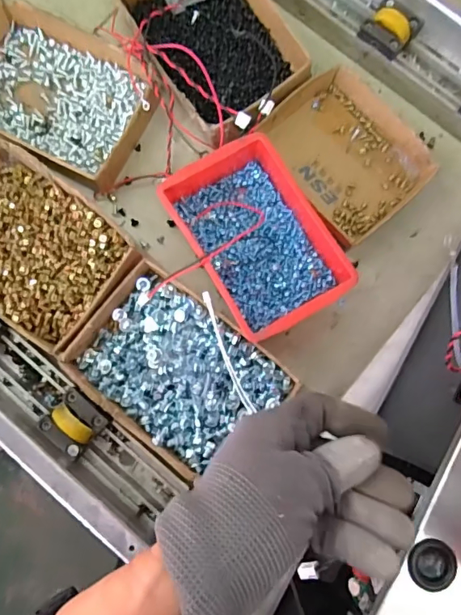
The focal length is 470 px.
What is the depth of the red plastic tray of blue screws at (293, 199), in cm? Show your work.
Edge pixels: (209, 153), (309, 317)
Real span ≈ 20.9 cm
Apparent span = √((309 − 209)² + (317 − 153)²) = 192 px
Depth = focal length × real span / apparent span = 470 × 20.9 / 192 = 51.2 cm
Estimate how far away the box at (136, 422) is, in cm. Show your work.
Edge pixels: (131, 270), (282, 400)
Real span ≈ 21.0 cm
Apparent span = √((282 − 131)² + (400 − 270)²) = 199 px
Depth = focal length × real span / apparent span = 470 × 21.0 / 199 = 49.6 cm
